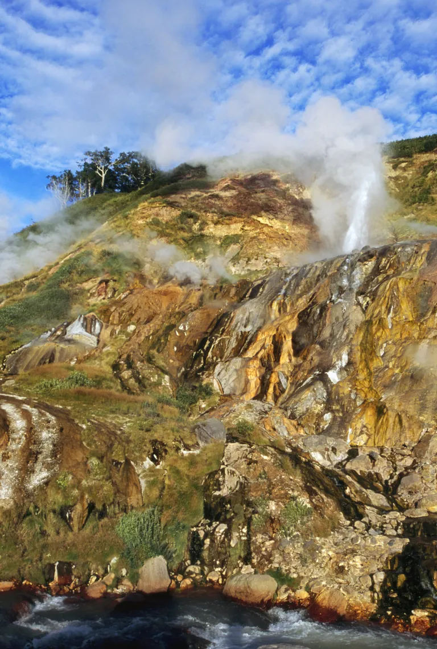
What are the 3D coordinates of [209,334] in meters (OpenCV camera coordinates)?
(-0.40, 0.47, 22.03)

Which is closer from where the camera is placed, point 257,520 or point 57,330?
point 257,520

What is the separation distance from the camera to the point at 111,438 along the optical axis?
12547 millimetres

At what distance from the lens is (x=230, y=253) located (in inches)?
1257

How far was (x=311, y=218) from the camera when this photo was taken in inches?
1372

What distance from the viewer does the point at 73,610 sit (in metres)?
8.50

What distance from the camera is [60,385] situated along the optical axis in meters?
16.5

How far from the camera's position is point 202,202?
36.0m

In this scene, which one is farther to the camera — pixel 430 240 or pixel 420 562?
pixel 430 240

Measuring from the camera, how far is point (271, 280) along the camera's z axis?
24.2 meters

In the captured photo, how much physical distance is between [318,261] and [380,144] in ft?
70.1

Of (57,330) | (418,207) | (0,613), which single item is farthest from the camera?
(418,207)

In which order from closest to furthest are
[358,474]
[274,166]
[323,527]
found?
[323,527], [358,474], [274,166]

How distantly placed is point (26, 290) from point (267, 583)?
2632 cm

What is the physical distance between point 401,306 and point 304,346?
12.4 ft

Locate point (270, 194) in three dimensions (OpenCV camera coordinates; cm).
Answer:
(392, -980, 3625)

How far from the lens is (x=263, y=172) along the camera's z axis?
38750mm

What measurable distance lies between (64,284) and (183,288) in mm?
7818

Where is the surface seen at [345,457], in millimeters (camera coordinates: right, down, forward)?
(3602, 3772, 13711)

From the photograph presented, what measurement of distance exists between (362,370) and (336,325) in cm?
239

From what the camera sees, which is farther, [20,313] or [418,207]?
[418,207]

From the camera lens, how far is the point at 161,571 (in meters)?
9.59

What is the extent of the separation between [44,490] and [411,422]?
33.2 ft
